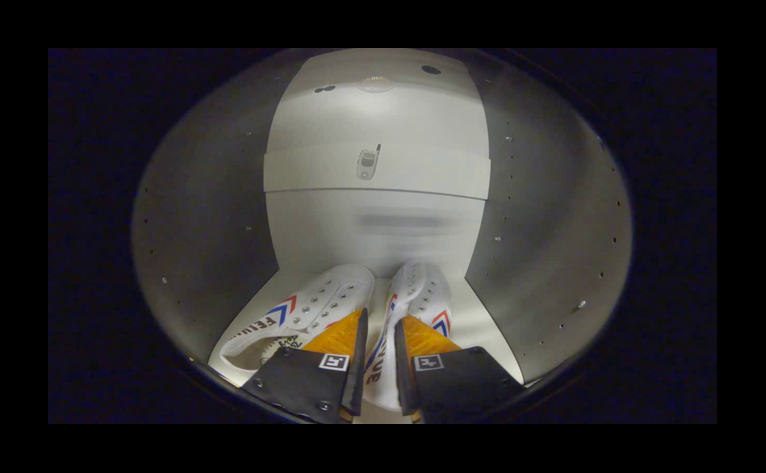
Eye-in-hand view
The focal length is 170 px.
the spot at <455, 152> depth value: 19 cm
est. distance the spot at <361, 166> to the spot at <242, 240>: 20 cm
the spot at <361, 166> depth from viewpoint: 20 cm
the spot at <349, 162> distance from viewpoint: 19 cm
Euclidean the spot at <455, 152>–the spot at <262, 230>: 31 cm
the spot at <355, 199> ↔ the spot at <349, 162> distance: 6 cm
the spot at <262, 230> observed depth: 21 cm
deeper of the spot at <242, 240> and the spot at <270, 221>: The spot at <270, 221>
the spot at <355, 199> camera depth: 21 cm
